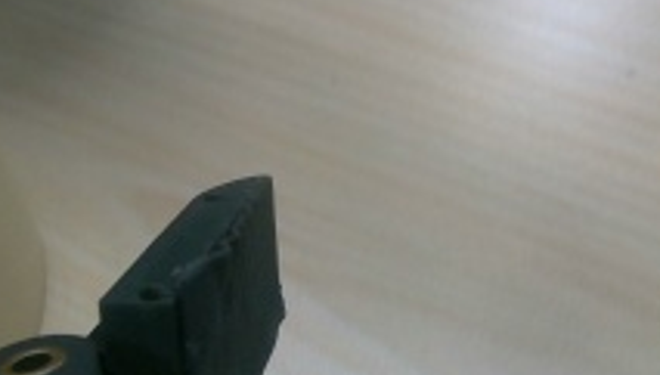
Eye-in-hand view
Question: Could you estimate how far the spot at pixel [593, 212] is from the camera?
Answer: 200 mm

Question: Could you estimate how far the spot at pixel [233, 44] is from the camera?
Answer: 242 mm

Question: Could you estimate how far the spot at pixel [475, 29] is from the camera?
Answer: 241 mm

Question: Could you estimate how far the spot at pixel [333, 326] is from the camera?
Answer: 187 mm

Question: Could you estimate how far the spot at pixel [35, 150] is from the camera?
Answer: 225 mm

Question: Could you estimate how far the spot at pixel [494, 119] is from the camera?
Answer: 220 mm

